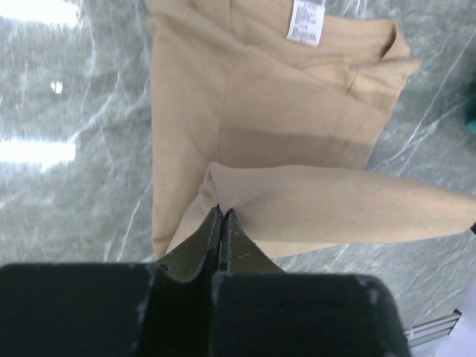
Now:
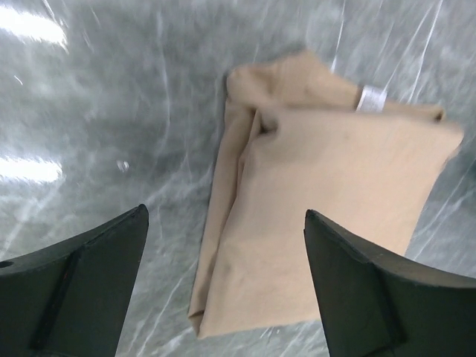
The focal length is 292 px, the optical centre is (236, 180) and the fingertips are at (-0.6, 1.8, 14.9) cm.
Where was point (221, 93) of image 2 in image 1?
[140, 7]
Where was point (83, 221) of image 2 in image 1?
[30, 142]
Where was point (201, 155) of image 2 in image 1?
[134, 74]
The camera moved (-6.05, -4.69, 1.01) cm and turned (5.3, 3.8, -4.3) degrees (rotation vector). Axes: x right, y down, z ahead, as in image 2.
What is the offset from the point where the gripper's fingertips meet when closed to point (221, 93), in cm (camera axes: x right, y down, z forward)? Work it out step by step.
Same point in image 1: (140, 7)
Lens distortion: small
Without the rotation = (140, 7) rotated by (-5.3, -3.8, 4.3) degrees = (135, 31)
Parallax in x = 135 − 221 = -86 px
Pixels from centre = 135 − 236 = -101 px
Depth = (focal length × move right − pixels from centre × move ahead) / parallax = (292 × (-6.05) − (-101) × 1.01) / (-86) = (-1766.6 − (-102.01)) / (-86) = -1664.59 / (-86) = 19.4 cm
Right of the camera = (x − centre x) × depth / focal length = (221 − 236) × 19.4 / 292 = -1.0 cm
Down from the camera = (y − centre y) × depth / focal length = (93 − 180) × 19.4 / 292 = -5.8 cm
Offset = (right, down, depth) − fingertips = (-1.0, -5.8, 19.4) − (-0.6, 1.8, 14.9) = (-0.4, -7.6, 4.5) cm
Between the fingers? no
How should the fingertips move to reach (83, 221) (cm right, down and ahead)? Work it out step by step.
Same point in image 1: (30, 142)
Lens distortion: small
Without the rotation = (30, 142) rotated by (-5.3, -3.8, 4.3) degrees = (5, 151)
Parallax in x = 5 − 83 = -78 px
Pixels from centre = 5 − 236 = -231 px
Depth = (focal length × move right − pixels from centre × move ahead) / parallax = (292 × (-6.05) − (-231) × 1.01) / (-78) = (-1766.6 − (-233.31)) / (-78) = -1533.29 / (-78) = 19.7 cm
Right of the camera = (x − centre x) × depth / focal length = (83 − 236) × 19.7 / 292 = -10.3 cm
Down from the camera = (y − centre y) × depth / focal length = (221 − 180) × 19.7 / 292 = 2.8 cm
Offset = (right, down, depth) − fingertips = (-10.3, 2.8, 19.7) − (-0.6, 1.8, 14.9) = (-9.7, 1.0, 4.8) cm
Between the fingers? no
